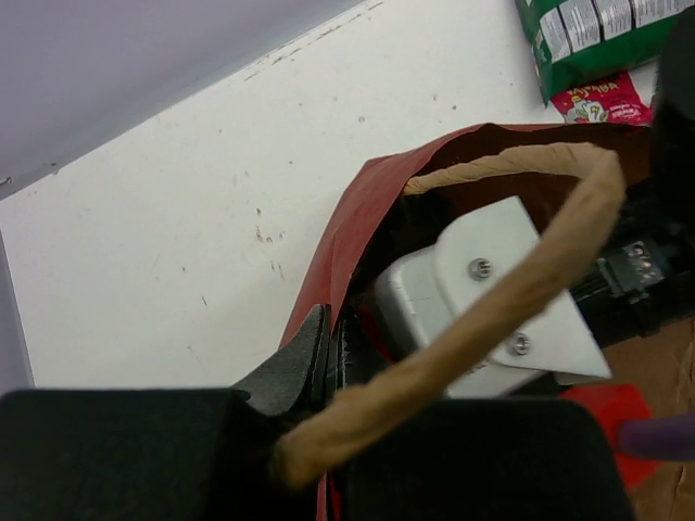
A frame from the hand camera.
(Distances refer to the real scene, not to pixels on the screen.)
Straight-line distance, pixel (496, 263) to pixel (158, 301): 45.3 cm.
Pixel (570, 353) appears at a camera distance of 10.0 cm.
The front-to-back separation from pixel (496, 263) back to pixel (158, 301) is 37.2 cm.
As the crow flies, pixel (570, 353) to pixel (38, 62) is 60.6 cm.
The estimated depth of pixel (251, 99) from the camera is 53.9 cm.
